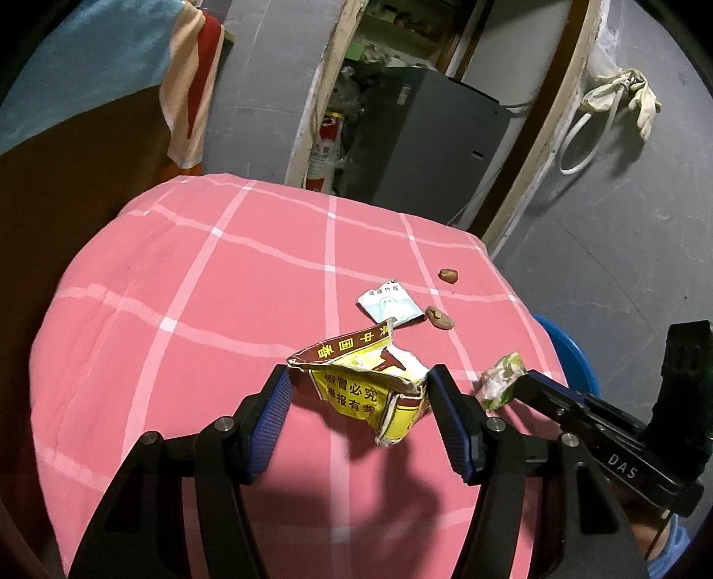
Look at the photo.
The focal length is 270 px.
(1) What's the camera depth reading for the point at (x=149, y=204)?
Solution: approx. 188mm
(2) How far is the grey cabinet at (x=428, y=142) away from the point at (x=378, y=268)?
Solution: approx. 935mm
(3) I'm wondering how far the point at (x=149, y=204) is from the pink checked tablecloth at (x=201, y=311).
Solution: approx. 141mm
